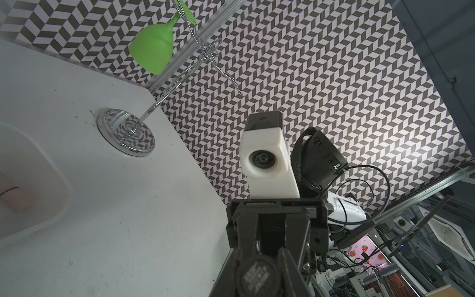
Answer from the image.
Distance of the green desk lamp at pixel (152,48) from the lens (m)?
0.418m
